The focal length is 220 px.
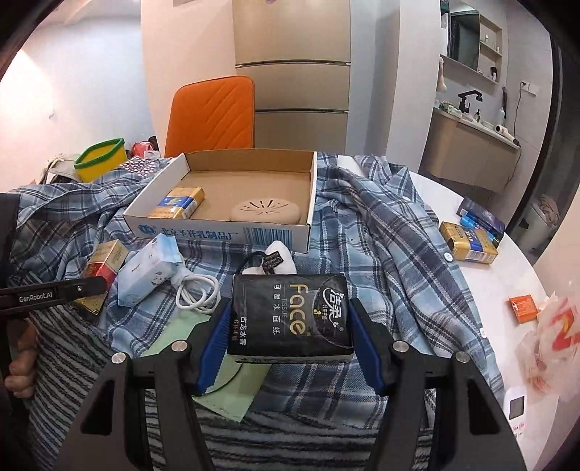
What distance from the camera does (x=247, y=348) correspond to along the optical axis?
96 millimetres

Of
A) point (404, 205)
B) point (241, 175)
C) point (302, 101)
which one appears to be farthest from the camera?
point (302, 101)

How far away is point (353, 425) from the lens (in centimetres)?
11.0

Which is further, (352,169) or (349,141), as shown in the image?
(349,141)

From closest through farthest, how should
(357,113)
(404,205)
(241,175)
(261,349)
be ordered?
(261,349) < (404,205) < (241,175) < (357,113)

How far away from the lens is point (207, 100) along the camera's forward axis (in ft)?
1.821

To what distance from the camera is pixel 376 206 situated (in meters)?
0.239

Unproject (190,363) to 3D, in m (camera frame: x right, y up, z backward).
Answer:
(-0.035, -0.043, -0.066)

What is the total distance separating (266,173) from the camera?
13.95 inches

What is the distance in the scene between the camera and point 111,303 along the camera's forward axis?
0.539ft

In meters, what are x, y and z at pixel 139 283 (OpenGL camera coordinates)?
(-0.138, -0.036, -0.168)

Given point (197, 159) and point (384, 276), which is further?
point (197, 159)

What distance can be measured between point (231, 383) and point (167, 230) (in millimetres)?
186

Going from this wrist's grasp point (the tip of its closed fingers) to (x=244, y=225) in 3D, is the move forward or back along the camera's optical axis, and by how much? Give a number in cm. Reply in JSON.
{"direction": "forward", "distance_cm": 8.2}

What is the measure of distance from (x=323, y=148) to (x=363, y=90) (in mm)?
676

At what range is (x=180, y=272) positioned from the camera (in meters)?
0.187

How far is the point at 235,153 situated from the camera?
0.345 meters

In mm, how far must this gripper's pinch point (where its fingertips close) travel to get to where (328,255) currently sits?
112

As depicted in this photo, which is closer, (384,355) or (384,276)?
(384,355)

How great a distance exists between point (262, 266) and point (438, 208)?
0.301 m

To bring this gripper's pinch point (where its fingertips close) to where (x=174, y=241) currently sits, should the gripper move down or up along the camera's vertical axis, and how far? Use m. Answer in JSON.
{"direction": "up", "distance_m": 0.040}

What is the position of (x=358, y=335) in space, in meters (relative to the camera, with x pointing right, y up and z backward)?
(0.031, -0.041, -0.091)

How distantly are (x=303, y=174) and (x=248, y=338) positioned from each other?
0.986 feet

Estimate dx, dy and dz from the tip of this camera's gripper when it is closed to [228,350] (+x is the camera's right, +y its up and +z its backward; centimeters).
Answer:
(-3.1, -1.5, 3.3)

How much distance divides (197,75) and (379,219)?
5.397 ft

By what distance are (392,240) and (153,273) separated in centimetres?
23.6

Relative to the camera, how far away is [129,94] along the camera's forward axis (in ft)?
6.306
